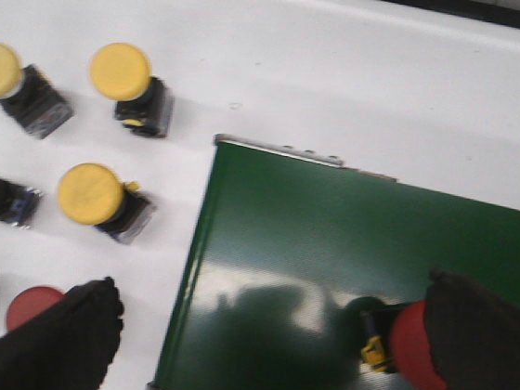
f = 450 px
Width of the yellow button at column 119, row 69 please. (Unit: inches) -> Something like 1.4 inches.
Next, the distance between the red button at column 36, row 299 and the yellow button at column 119, row 69. (Unit: inches) -> About 5.7 inches, straight-line.
What's the depth of the yellow button at column 119, row 69 in this frame? (Unit: inches) -> Around 11.2 inches.
